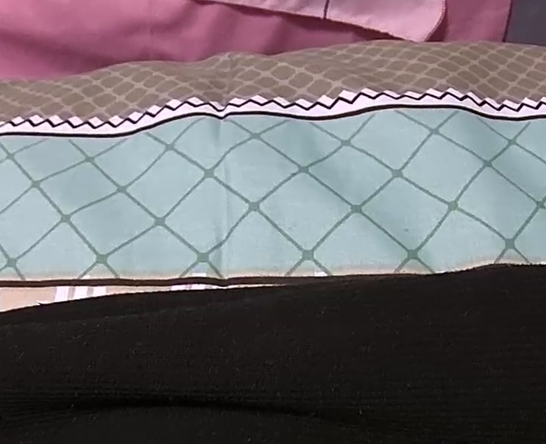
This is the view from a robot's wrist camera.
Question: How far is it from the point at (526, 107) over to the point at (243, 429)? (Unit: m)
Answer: 0.193 metres

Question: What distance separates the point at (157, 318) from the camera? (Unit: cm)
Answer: 14.6 centimetres

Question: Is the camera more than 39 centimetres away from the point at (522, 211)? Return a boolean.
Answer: False

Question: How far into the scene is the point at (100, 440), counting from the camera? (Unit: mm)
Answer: 129 millimetres

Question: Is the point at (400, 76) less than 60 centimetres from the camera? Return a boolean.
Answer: True

